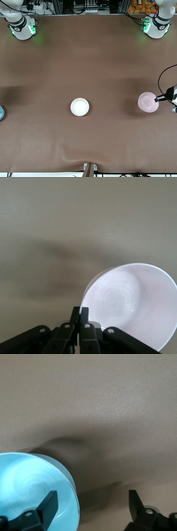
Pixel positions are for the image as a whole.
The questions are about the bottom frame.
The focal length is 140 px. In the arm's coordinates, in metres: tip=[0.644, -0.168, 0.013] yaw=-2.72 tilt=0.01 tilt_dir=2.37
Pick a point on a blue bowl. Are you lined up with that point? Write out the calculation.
Blue bowl: pixel (20, 494)
Going straight down, the gripper lands at: (94, 487)
Gap right in the picture ≈ -0.095 m
Gap up in the picture ≈ -0.008 m
Picture right, in the arm's axes = (cos(yaw), sin(yaw)) = (cos(-2.72), sin(-2.72)) = (-0.912, -0.409)
Picture up, in the arm's axes = (-sin(yaw), cos(yaw)) = (0.409, -0.912)
Move = gap right × picture right + gap up × picture up = -0.095 × (-0.912, -0.409) + (-0.008) × (0.409, -0.912) = (0.083, 0.046) m
New position = tip + move = (0.644, -0.168) + (0.083, 0.046) = (0.727, -0.122) m
Length of the move = √(0.083² + 0.046²) = 0.095 m
Lined up (within 0.02 m)? 0.095 ≥ 0.02, so no
